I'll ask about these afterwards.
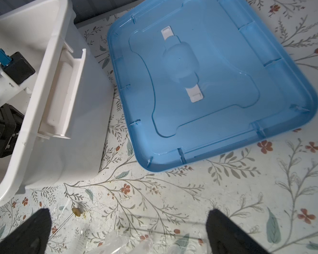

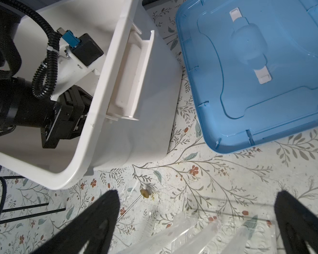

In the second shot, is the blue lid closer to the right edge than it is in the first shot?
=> yes
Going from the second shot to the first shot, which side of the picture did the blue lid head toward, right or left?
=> left
